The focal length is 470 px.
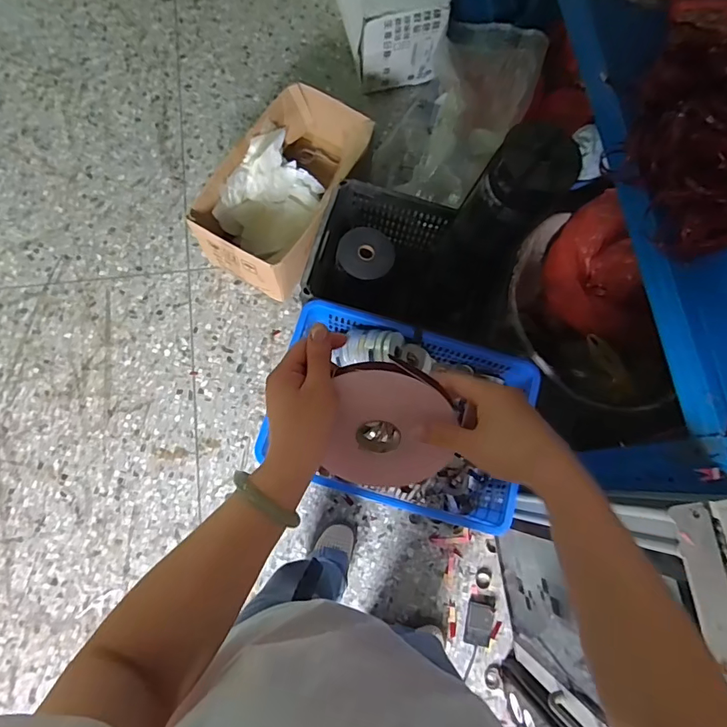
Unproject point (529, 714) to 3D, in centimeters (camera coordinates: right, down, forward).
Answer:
(40.8, 86.5, 115.4)

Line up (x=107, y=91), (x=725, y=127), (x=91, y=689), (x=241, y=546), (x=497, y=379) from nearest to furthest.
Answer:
1. (x=91, y=689)
2. (x=241, y=546)
3. (x=725, y=127)
4. (x=497, y=379)
5. (x=107, y=91)

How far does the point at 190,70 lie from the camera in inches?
64.88

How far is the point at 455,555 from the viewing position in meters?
1.324

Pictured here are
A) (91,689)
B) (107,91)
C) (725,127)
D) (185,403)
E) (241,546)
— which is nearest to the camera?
(91,689)

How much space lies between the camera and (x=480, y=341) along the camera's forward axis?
51.76 inches

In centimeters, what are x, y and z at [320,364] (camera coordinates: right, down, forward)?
(-3.7, 0.1, 40.5)

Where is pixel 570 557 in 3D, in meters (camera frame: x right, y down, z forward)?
(0.154, 0.145, 0.349)

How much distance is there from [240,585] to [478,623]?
1123mm

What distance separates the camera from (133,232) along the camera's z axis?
1.482 meters

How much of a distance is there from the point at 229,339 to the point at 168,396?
0.788ft

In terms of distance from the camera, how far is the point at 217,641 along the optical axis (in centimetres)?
37.2

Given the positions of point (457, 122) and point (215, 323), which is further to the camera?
point (215, 323)

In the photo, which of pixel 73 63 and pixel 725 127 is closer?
pixel 725 127

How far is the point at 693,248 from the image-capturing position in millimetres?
628

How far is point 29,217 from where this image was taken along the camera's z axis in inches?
57.74

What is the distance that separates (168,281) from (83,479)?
0.620m

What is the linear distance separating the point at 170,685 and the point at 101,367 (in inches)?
48.61

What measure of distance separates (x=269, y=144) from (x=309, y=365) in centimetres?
119.2

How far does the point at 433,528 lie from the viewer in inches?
52.07

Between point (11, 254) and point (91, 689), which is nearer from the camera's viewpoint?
point (91, 689)

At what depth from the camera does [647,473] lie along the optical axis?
2.537ft

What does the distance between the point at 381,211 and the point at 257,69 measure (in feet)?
2.808
